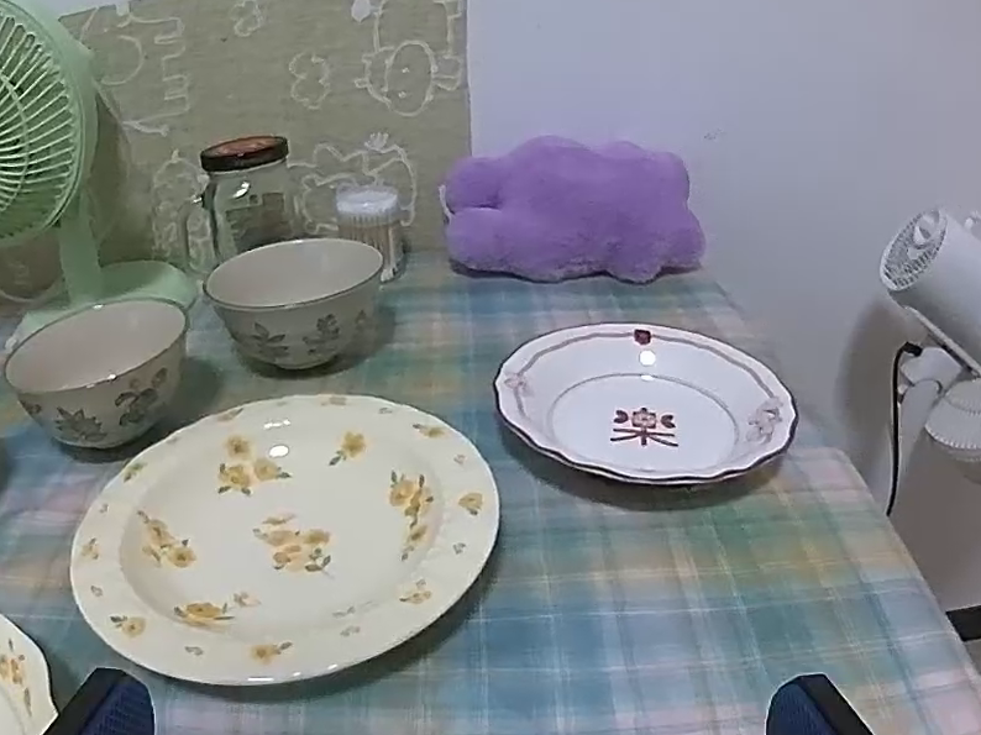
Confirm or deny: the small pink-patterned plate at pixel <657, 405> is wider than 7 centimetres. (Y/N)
Y
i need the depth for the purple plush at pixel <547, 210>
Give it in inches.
Around 24.1 inches
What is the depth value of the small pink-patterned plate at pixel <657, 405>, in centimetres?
Around 45.9 centimetres
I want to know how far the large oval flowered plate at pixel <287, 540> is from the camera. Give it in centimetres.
Around 37.0 centimetres
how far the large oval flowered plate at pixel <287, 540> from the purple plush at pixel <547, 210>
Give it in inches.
Around 15.1 inches
